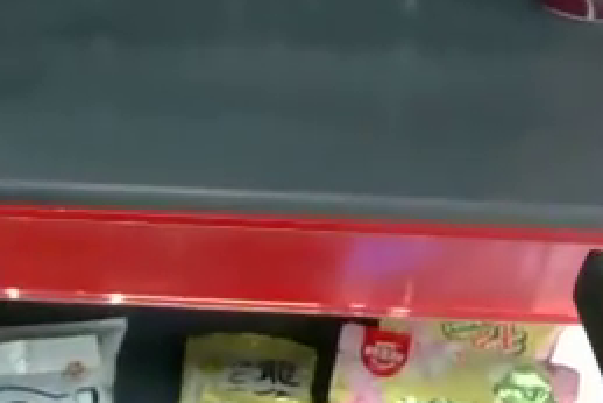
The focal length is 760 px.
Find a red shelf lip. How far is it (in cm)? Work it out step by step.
Location: (75, 255)
Edges: (180, 305), (184, 214)
Size in the image = √((184 - 180)² + (305 - 214)²) = 91 px
Physical size ≈ 3.9 cm
Depth = focal length × physical size / size in the image = 760 × 3.9 / 91 = 32.6 cm
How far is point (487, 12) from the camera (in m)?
0.44
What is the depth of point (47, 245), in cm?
31.6
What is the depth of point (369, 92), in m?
0.38
